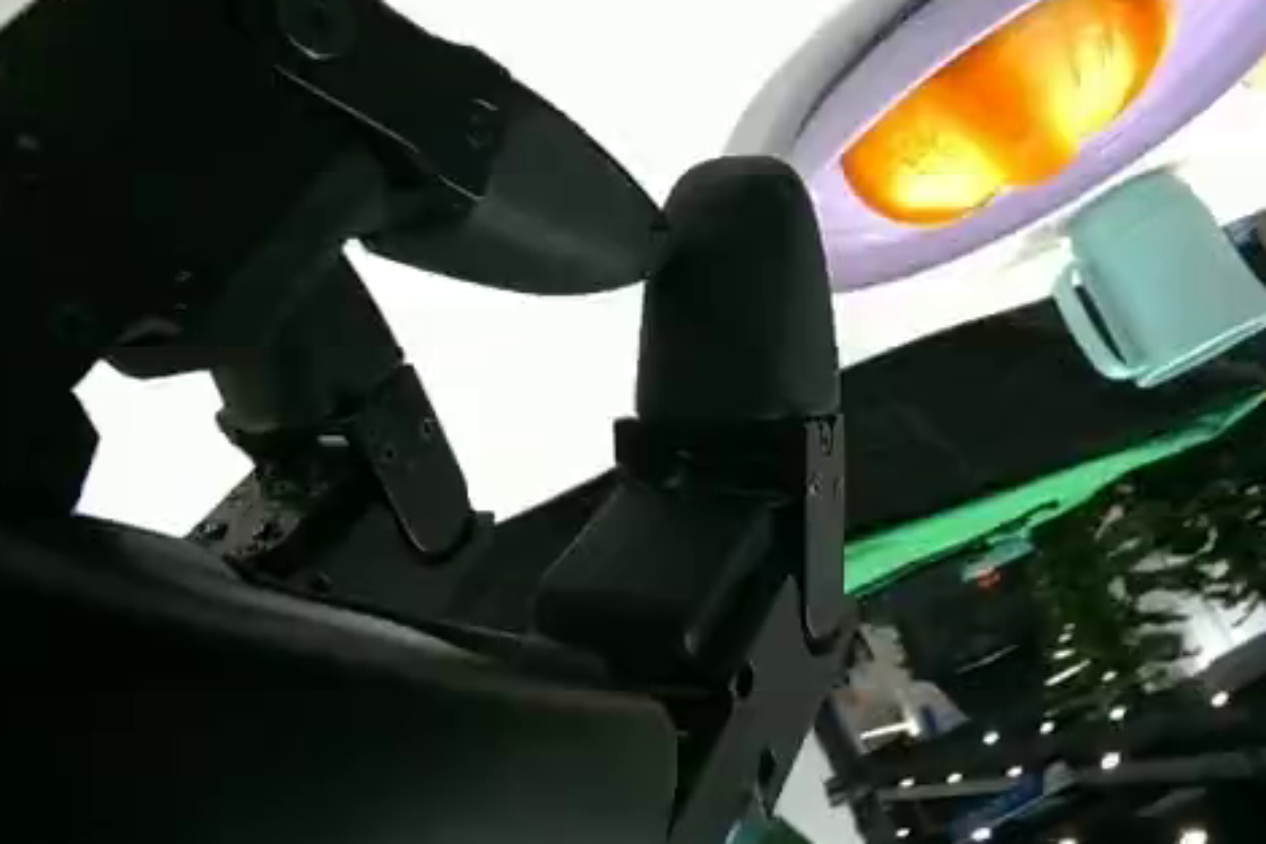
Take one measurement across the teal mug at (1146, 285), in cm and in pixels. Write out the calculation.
Physical size ≈ 9.4 cm
Edges: (1070, 333), (1227, 235)
Size in pixels = √((1227 - 1070)² + (333 - 235)²) = 185 px
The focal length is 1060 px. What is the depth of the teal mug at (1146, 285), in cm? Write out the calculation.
Depth = focal length × physical size / size in pixels = 1060 × 9.4 / 185 = 53.9 cm
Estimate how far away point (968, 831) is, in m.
5.264
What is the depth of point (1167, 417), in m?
1.035
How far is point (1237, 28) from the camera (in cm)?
35.9
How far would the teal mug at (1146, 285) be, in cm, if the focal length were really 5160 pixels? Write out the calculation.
Depth = focal length × physical size / size in pixels = 5160 × 9.4 / 185 = 262.2 cm
